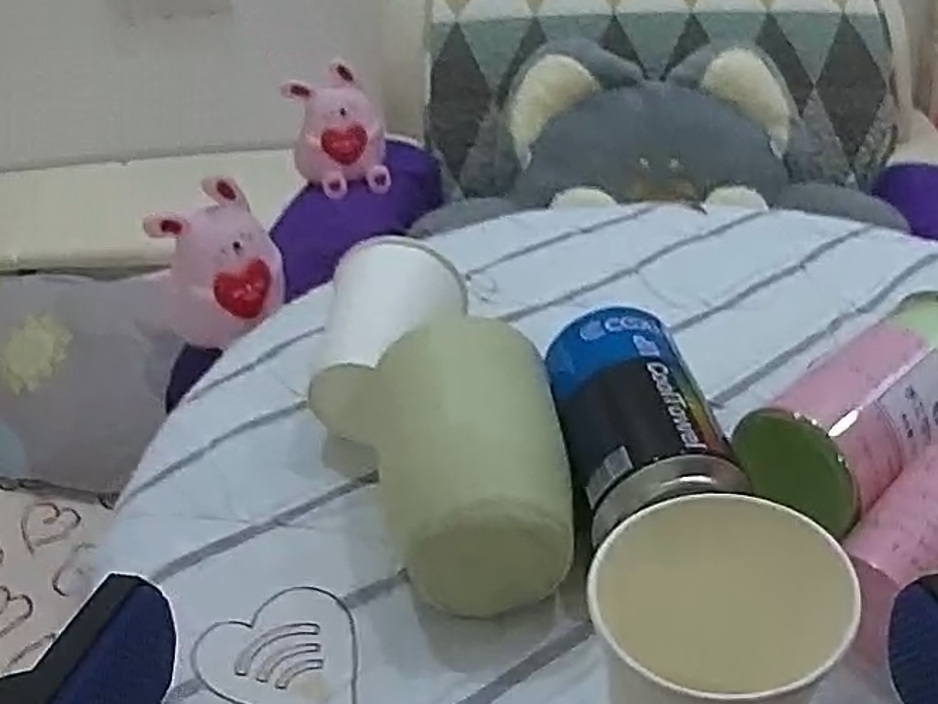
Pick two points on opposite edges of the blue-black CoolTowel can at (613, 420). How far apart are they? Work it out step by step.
Real size: about 5.6 cm
Edges: (565, 438), (700, 390)
Size in pixels = sqrt((700 - 565)^2 + (438 - 390)^2) = 143 px
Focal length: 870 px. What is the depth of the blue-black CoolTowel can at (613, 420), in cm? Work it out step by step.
Depth = focal length * real size / size in pixels = 870 * 5.6 / 143 = 34.1 cm
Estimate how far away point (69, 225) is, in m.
1.264
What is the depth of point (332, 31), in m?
1.330
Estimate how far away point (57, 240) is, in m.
1.210
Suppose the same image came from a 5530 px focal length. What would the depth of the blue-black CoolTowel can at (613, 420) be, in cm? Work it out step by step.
Depth = focal length * real size / size in pixels = 5530 * 5.6 / 143 = 216.6 cm
